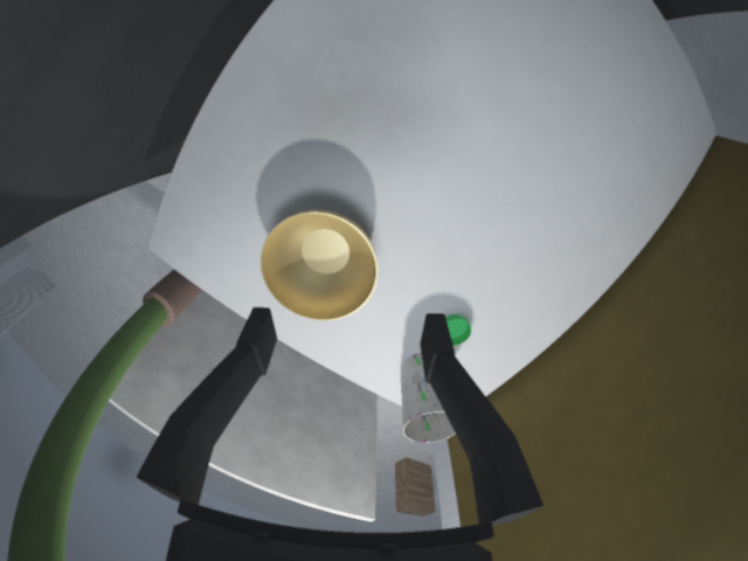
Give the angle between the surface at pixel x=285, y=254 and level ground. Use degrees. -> 44 degrees
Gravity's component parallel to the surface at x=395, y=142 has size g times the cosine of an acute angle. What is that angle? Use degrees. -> 90 degrees
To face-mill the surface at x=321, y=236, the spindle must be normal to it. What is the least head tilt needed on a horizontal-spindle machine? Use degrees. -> 90 degrees
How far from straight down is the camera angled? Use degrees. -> 28 degrees
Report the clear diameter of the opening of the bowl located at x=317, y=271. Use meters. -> 0.162 m
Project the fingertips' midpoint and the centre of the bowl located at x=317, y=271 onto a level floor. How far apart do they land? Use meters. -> 0.111 m
